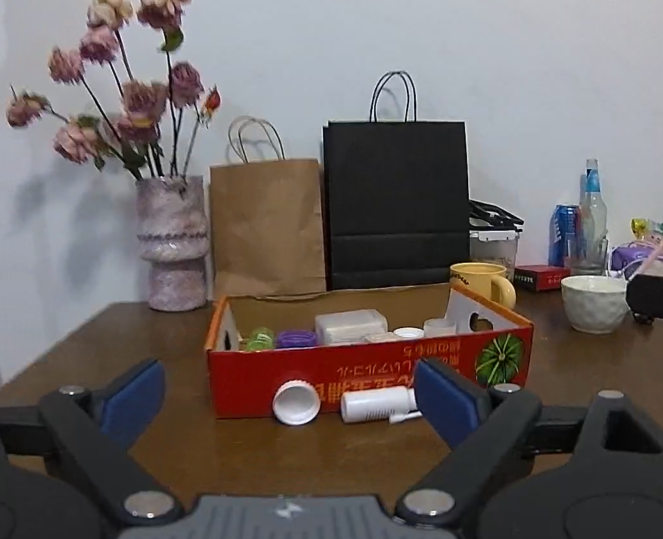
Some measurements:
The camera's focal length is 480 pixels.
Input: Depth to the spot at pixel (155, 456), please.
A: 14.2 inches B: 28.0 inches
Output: A
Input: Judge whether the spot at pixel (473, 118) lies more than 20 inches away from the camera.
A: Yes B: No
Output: A
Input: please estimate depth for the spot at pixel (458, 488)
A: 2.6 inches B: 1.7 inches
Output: A
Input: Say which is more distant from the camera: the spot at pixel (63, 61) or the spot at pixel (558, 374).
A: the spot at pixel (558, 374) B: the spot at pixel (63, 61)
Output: B
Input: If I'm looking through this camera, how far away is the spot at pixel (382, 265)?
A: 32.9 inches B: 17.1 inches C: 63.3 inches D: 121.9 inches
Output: A
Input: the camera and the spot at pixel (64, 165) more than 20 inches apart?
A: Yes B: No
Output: A
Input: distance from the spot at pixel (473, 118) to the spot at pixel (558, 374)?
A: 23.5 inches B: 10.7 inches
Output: A
